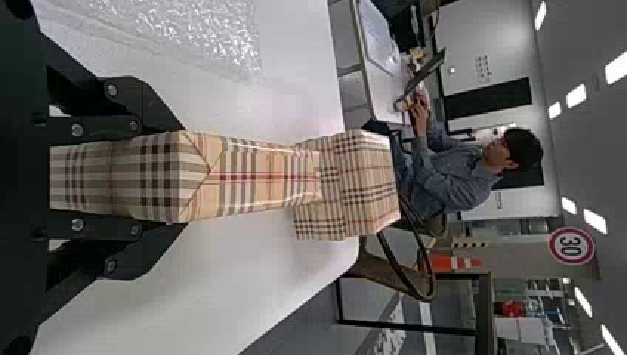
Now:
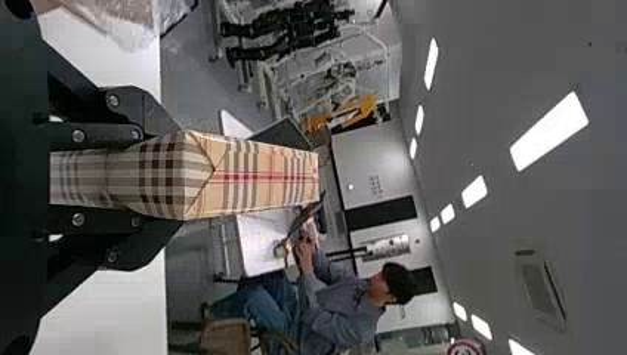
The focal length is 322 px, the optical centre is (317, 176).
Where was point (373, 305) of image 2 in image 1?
[488, 172]
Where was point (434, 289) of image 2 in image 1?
[539, 182]
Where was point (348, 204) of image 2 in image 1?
[448, 90]
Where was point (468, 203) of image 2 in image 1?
[610, 79]
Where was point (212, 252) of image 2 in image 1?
hidden
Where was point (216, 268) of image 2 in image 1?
hidden
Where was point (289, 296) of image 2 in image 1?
[398, 161]
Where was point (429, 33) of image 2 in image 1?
out of view
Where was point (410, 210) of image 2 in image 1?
[523, 96]
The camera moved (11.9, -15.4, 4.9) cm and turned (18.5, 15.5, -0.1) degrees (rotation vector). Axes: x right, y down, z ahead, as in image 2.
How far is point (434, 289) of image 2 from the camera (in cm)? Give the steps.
In image 1: (539, 182)
Lens distortion: small
With the camera's turn undone = (539, 182) rotated by (-18.5, -15.5, 0.1) degrees = (436, 283)
Shift in y = 283 − 289 = -6 px, too small to triangulate
Estimated depth ≈ 777.5 cm
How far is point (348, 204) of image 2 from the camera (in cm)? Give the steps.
In image 1: (448, 90)
Lens distortion: small
With the camera's turn undone = (448, 90) rotated by (-18.5, -15.5, 0.1) degrees = (352, 199)
Shift in y = 199 − 204 = -5 px, too small to triangulate
Estimated depth ≈ 816.3 cm
